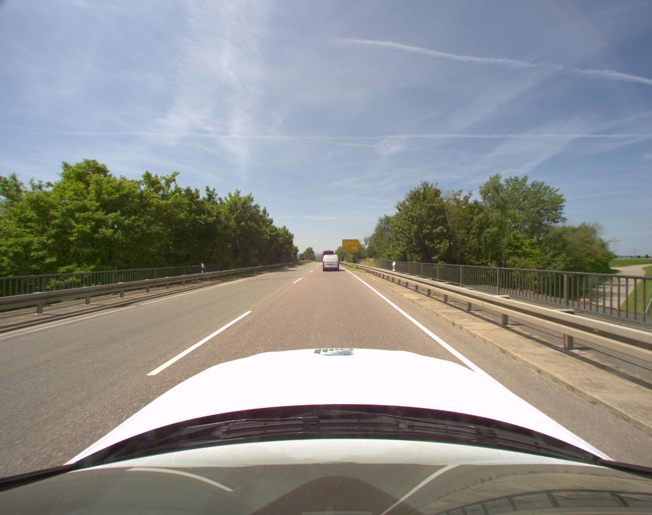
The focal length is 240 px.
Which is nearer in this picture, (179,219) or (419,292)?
(419,292)

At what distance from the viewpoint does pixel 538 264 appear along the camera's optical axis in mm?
32007

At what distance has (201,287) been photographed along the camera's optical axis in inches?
546

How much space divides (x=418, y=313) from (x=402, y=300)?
1986mm

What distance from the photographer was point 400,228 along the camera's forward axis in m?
23.2

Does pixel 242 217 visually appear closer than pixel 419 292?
No

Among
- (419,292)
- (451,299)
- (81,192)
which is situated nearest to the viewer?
(451,299)

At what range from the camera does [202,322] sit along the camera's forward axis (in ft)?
19.6

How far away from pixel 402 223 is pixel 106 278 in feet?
69.2

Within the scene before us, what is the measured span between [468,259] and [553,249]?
852 inches

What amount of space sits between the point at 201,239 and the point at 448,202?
23.2 metres

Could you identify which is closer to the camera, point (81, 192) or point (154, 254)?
point (81, 192)

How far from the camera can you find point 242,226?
30534mm

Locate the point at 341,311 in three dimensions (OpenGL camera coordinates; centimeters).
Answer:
(31, -155, -695)

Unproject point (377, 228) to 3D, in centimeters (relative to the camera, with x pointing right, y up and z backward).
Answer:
(700, 399, -3607)

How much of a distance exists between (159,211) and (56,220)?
6.21 metres

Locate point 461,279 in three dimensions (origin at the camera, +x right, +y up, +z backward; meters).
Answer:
(5.82, -1.01, -10.82)

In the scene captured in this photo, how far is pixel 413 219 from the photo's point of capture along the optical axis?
22.1 metres

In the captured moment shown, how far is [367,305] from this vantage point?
7664 mm

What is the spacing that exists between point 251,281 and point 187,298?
713 cm

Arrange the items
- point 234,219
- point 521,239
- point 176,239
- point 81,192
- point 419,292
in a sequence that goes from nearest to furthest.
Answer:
1. point 419,292
2. point 81,192
3. point 176,239
4. point 234,219
5. point 521,239

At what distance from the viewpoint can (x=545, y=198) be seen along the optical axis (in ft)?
116

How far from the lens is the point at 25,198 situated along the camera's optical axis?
13.6 meters
